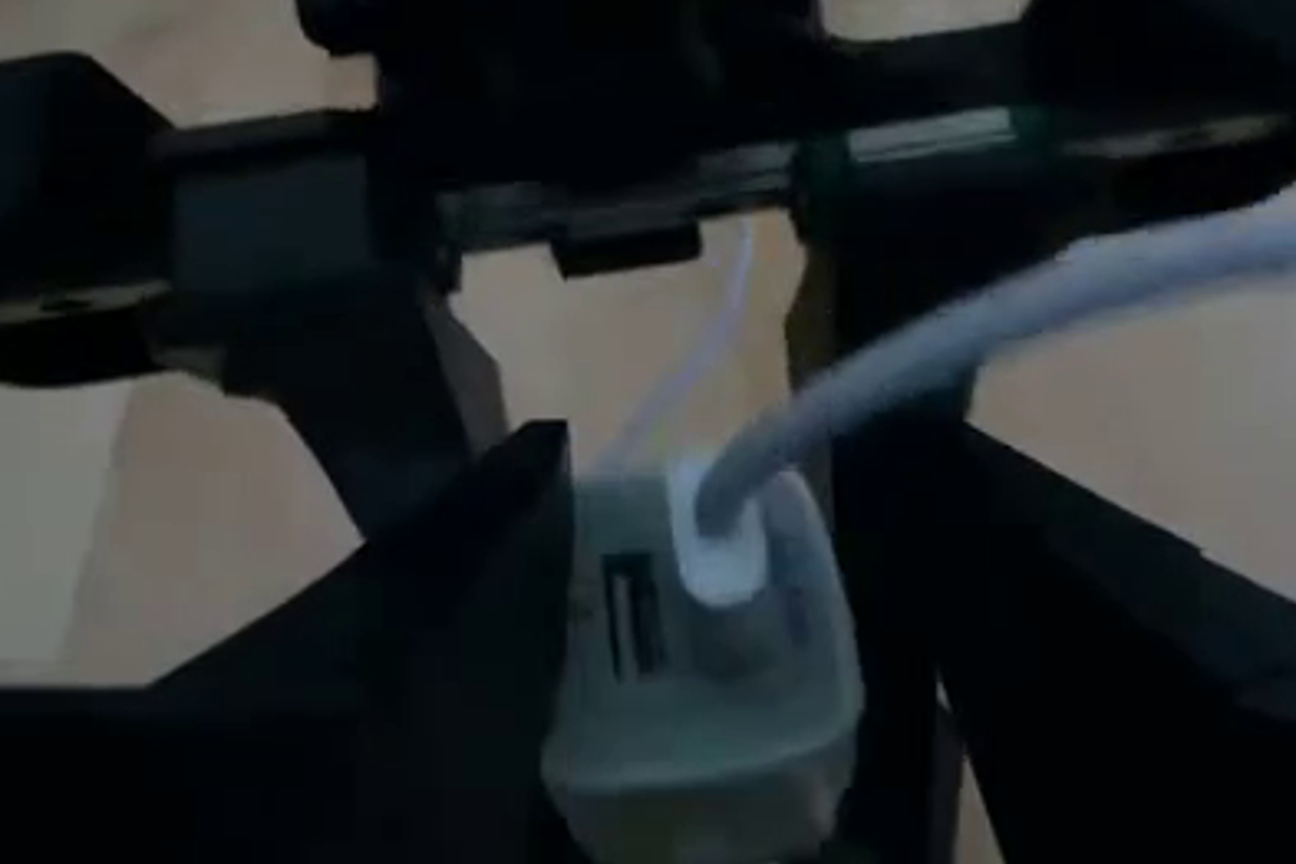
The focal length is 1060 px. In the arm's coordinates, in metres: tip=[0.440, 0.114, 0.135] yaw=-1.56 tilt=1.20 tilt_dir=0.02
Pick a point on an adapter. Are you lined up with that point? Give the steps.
Adapter: pixel (697, 638)
Spot straight below the gripper: below the image
Gap right in the image ≈ -0.005 m
Gap up in the image ≈ -0.023 m, ignoring height (the point only appears above the landing spot because of the viewpoint)
Image right, in the arm's axes = (cos(yaw), sin(yaw)) = (cos(-1.56), sin(-1.56)) = (0.011, -1.000)
Image up, in the arm's axes = (-sin(yaw), cos(yaw)) = (1.000, 0.011)
Move = gap right × image right + gap up × image up = -0.005 × (0.011, -1.000) + (-0.023) × (1.000, 0.011) = (-0.023, 0.005) m
Goal = tip + move = (0.440, 0.114) + (-0.023, 0.005) = (0.417, 0.119) m
Length of the move = √((-0.023)² + 0.005²) = 0.024 m
Lined up (within 0.02 m)? 0.024 ≥ 0.02, so no
